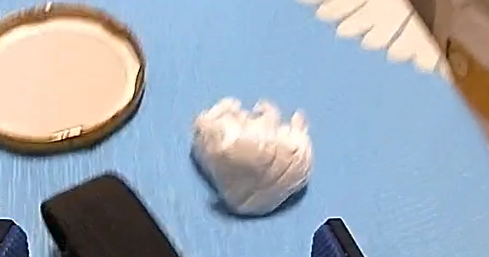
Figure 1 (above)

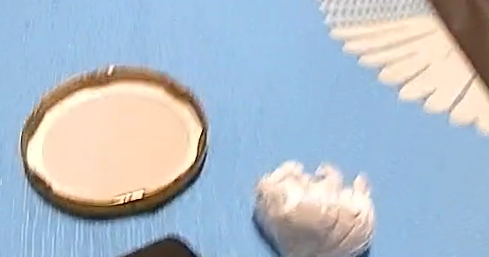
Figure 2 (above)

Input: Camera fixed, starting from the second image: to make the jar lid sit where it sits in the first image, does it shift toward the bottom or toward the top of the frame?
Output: Toward the top
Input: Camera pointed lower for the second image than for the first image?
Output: No
